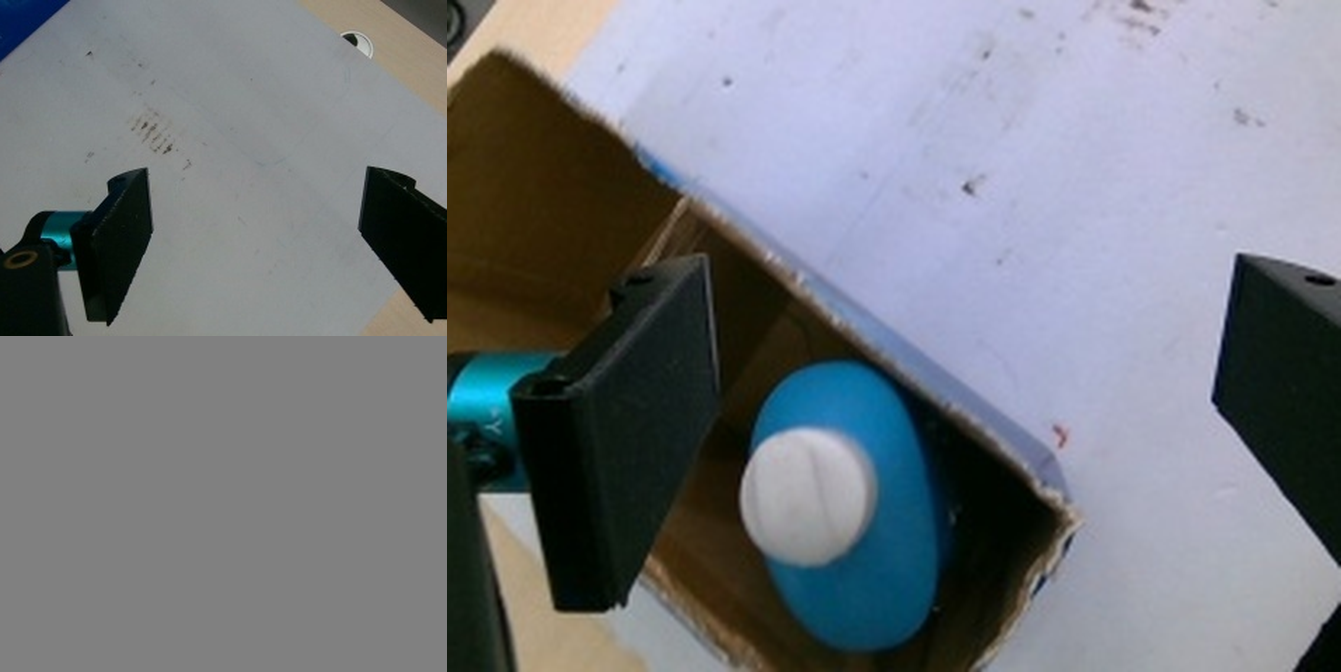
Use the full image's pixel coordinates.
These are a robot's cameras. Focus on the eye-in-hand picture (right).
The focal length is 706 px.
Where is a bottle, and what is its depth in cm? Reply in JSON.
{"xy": [851, 543], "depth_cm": 17.2}
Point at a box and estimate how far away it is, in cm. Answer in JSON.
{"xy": [496, 235], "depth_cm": 29.6}
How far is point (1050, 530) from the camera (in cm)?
21.0
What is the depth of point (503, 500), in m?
0.394
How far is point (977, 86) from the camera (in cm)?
38.5
